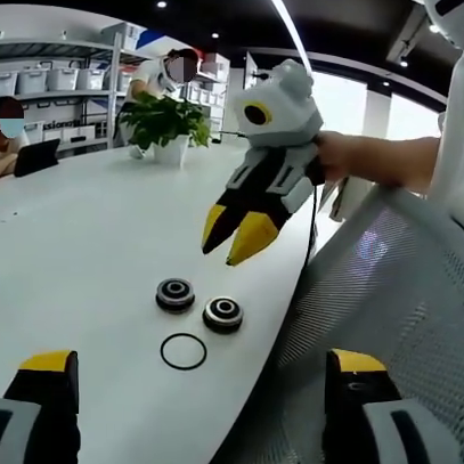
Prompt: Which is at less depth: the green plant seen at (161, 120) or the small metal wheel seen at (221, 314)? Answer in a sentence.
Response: Out of the green plant seen at (161, 120) and the small metal wheel seen at (221, 314), closest to the camera is the small metal wheel.

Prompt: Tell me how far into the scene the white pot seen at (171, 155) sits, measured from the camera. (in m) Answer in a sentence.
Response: Measured from the camera, the white pot seen at (171, 155) is 0.913 metres away.

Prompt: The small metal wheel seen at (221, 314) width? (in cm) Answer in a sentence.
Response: The small metal wheel seen at (221, 314) is roughly 4.1 centimetres across.

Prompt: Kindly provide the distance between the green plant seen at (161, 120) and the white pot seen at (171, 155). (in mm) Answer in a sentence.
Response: Taking depth into account, the green plant seen at (161, 120) and the white pot seen at (171, 155) are 154 millimetres apart.

